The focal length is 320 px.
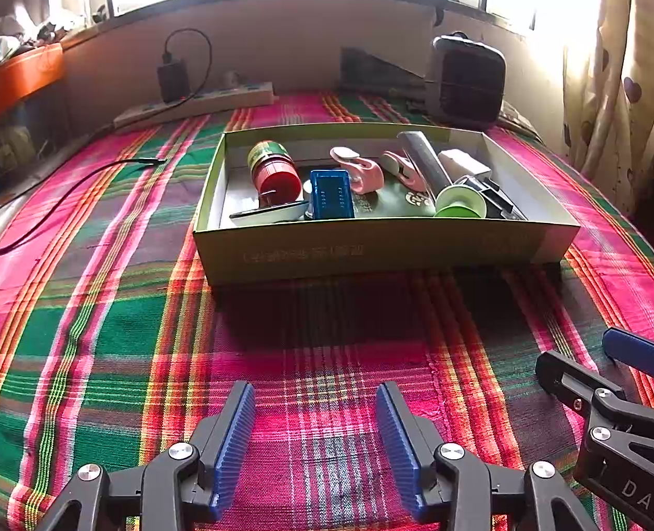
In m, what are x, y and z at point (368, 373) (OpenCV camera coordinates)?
(0.018, 0.046, 0.130)

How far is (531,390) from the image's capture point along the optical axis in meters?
0.122

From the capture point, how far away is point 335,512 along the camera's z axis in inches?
3.42

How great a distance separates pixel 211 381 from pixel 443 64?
439 mm

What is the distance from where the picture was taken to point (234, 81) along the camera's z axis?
0.445 meters

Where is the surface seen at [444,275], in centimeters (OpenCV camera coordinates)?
(6.7, 0.4, 17.5)

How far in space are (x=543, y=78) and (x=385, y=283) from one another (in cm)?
72.1

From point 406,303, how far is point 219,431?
11.1 cm

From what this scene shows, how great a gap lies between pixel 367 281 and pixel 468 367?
0.068 metres

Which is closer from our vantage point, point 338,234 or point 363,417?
point 363,417

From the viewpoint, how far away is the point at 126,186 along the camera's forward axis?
0.256 meters

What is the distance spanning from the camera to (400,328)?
148 mm

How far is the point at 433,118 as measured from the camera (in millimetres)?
410

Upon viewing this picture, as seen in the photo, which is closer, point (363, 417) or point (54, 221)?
point (363, 417)

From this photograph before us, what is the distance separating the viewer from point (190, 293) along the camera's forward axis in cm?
15.9

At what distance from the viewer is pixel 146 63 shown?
0.425 meters

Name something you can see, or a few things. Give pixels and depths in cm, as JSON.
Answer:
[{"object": "plaid cloth", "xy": [106, 349], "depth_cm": 13.1}]

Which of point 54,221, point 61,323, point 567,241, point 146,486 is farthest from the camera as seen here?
point 54,221
